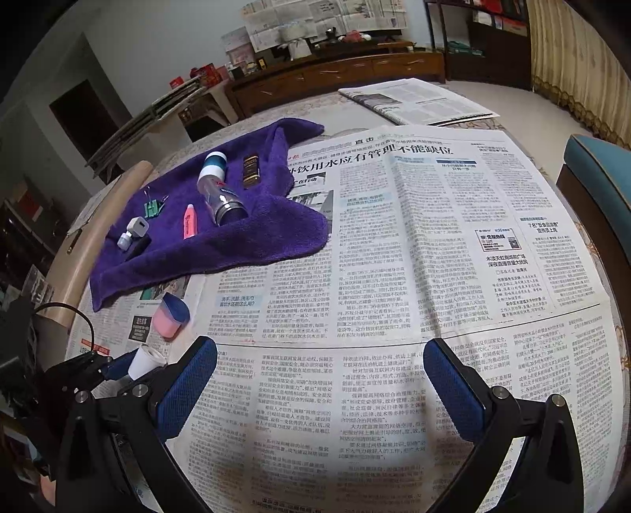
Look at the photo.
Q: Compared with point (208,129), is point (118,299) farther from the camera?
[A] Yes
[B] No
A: B
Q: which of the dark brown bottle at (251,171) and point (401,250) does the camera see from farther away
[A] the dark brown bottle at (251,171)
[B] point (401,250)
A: A
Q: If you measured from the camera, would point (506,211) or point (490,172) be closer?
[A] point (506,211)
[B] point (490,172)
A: A
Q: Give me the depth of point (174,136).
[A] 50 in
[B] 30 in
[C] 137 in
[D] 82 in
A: A
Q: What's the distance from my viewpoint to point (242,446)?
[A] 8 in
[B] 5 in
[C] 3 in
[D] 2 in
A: B
